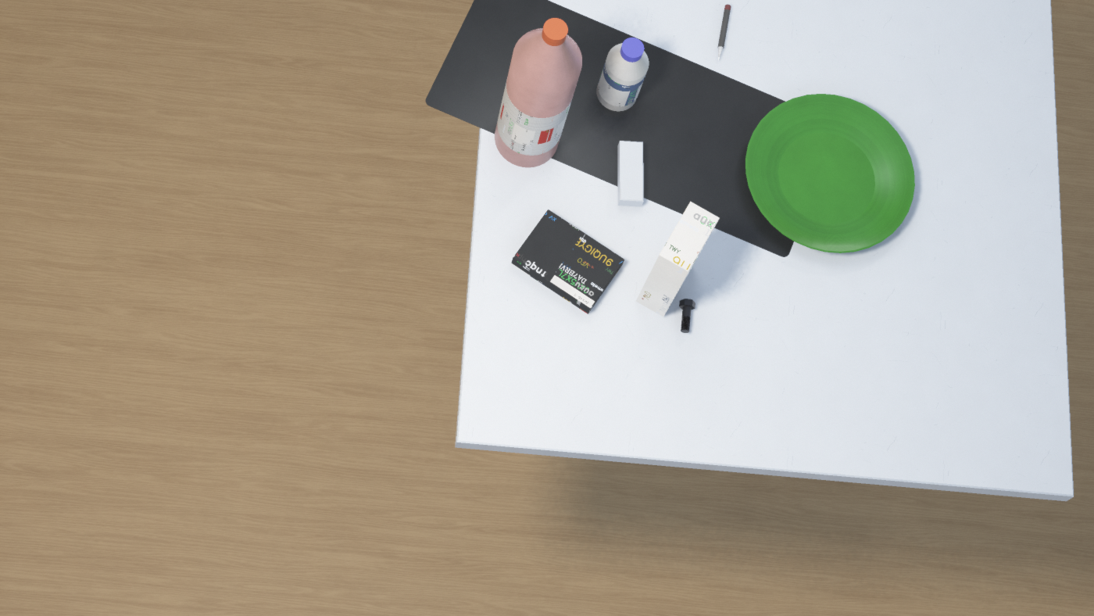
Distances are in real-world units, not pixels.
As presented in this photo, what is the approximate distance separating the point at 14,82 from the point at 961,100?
1781 mm

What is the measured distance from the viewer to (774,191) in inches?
97.30

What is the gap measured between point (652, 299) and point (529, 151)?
0.845 ft

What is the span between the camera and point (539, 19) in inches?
99.42

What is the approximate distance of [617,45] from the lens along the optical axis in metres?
2.414

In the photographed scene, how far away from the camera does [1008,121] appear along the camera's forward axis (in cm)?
256.4

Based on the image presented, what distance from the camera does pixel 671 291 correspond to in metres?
2.314

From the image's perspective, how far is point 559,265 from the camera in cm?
237.9

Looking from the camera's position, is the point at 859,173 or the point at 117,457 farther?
the point at 117,457

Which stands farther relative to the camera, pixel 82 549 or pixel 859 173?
pixel 82 549

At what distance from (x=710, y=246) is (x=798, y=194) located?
149 millimetres

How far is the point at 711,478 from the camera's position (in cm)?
327.0

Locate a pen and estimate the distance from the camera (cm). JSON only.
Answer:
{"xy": [723, 30], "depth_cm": 254.6}

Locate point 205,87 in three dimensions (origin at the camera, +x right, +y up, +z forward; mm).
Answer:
(-647, 417, 3406)

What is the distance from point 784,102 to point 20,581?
5.057ft

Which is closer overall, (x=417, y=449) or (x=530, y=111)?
(x=530, y=111)

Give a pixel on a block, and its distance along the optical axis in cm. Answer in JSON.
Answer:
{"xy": [630, 173], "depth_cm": 243.8}

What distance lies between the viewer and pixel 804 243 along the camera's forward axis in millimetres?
2434

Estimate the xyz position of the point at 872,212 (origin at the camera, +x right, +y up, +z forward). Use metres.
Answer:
(0.449, 0.132, 2.480)
